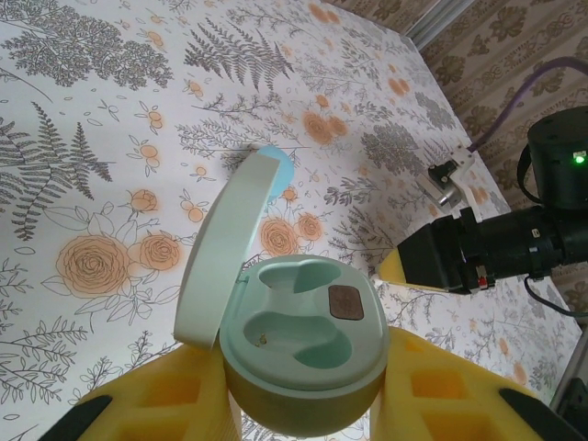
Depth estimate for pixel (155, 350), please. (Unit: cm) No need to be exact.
22
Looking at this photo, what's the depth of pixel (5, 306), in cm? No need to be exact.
19
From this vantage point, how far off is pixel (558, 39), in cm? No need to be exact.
68
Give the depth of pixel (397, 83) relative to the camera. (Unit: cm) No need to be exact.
65
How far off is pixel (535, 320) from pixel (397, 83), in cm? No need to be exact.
46
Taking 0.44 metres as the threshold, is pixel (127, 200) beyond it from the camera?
no
